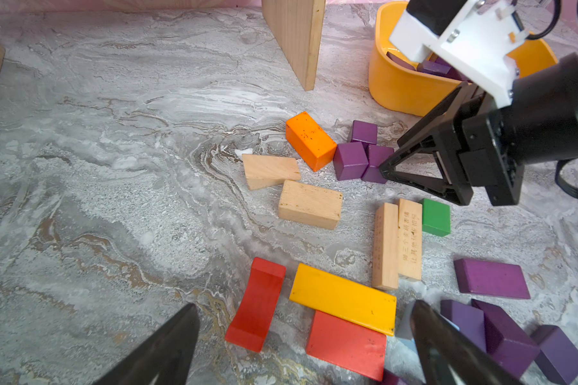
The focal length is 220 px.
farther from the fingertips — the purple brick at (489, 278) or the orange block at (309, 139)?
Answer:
The purple brick
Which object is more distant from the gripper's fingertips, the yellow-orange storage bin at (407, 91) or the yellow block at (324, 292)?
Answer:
The yellow-orange storage bin
